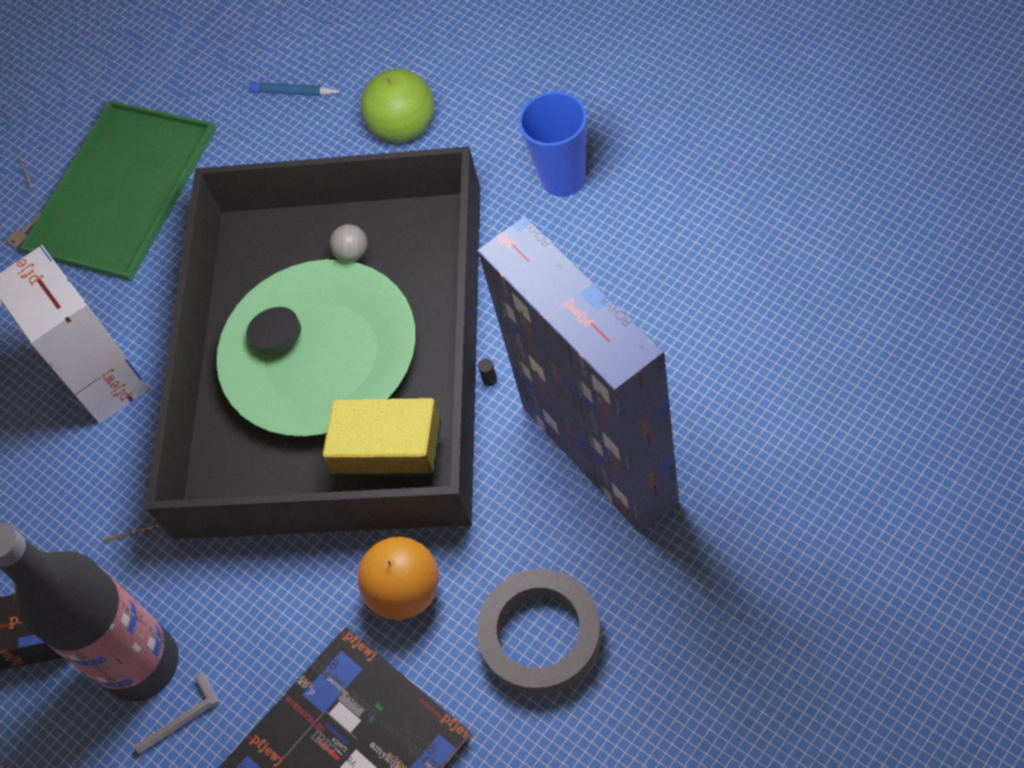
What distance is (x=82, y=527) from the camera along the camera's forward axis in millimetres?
1445

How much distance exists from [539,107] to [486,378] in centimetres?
29.6

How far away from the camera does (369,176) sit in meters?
1.549

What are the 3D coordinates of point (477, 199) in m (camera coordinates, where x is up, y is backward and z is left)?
(0.199, -1.549, 0.037)

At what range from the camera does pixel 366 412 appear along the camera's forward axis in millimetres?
1383

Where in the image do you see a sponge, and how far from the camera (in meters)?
(382, 438), 1.362 meters

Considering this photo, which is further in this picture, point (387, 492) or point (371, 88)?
point (371, 88)

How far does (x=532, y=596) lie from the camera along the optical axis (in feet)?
4.392

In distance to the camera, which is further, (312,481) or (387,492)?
(312,481)

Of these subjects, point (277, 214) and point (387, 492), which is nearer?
point (387, 492)

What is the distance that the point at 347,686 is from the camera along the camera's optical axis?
4.299 feet

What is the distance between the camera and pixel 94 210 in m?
1.637

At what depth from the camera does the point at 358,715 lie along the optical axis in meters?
1.296

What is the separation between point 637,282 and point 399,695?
49.0 centimetres

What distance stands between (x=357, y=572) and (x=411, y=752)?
19.0 centimetres

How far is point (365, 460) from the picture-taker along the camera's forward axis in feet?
4.464

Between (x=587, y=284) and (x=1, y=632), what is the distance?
65.4 cm

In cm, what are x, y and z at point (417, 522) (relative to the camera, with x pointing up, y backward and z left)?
(-13.3, -138.1, 9.1)

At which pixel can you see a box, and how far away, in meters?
(584, 372), 1.154 meters
